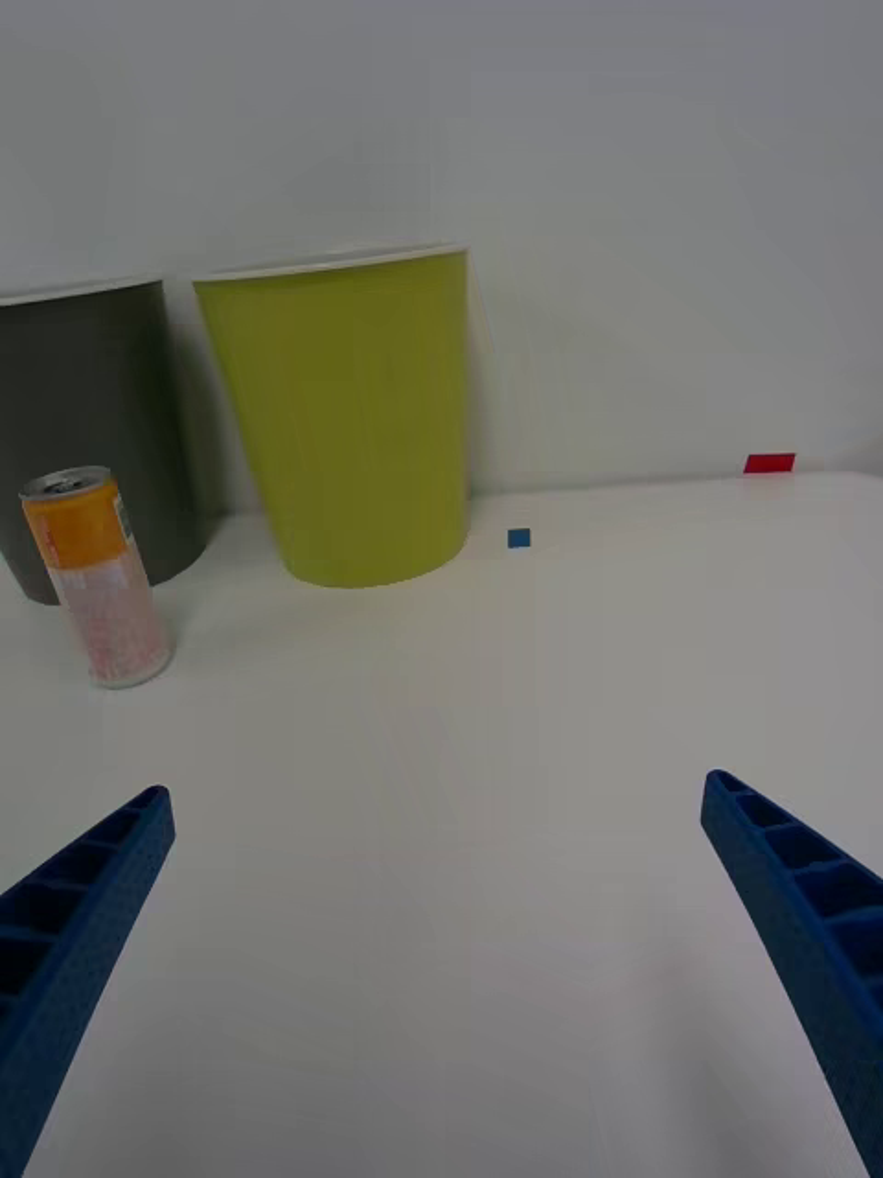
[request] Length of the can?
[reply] 140 mm, roughly.
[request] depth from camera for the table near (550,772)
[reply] Close to 359 mm.
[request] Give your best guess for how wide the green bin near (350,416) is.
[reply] Around 174 mm, I'd say.
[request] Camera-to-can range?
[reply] Approximately 425 mm.
